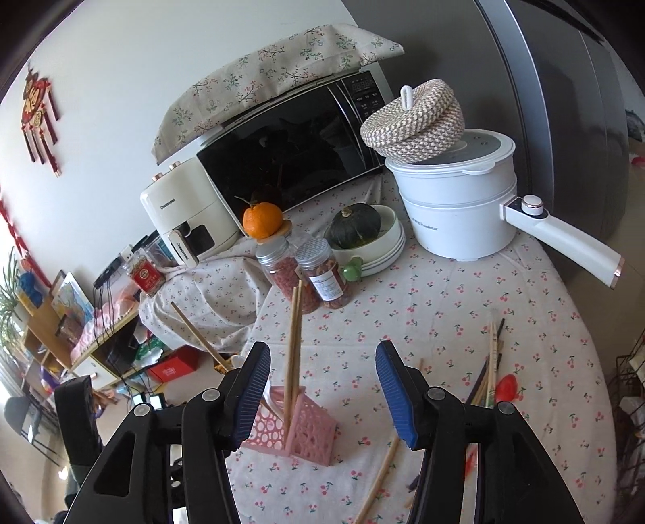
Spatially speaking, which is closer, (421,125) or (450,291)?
(421,125)

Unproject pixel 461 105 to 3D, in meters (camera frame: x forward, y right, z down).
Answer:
(0.410, 0.328, -0.427)

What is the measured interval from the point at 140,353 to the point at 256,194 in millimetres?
840

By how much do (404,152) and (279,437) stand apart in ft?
1.370

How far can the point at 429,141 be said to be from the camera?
27.5cm

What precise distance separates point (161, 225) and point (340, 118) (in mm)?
553

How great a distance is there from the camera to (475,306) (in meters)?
0.319

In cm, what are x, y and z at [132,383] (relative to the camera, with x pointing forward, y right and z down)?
(91.8, -98.8, 51.4)

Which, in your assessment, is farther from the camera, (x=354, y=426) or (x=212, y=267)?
(x=212, y=267)

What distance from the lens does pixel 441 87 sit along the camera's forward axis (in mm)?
232

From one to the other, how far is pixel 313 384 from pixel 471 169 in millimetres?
375

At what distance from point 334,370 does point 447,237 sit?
27.4 cm

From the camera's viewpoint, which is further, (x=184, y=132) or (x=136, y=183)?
(x=136, y=183)

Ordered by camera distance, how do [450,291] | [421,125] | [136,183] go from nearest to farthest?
[421,125]
[450,291]
[136,183]

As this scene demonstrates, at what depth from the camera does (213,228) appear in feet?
2.073

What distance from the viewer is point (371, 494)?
0.641ft

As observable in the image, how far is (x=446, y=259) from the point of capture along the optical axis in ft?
1.353

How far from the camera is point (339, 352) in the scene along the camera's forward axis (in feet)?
1.230

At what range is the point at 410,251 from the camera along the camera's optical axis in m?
0.467

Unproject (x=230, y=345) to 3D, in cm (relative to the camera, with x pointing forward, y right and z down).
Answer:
(75.0, -30.3, 20.0)

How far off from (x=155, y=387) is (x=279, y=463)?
1109 millimetres

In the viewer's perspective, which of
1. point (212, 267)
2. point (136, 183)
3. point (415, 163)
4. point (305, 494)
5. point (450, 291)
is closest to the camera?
point (305, 494)

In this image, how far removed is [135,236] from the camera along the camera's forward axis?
81.6 cm
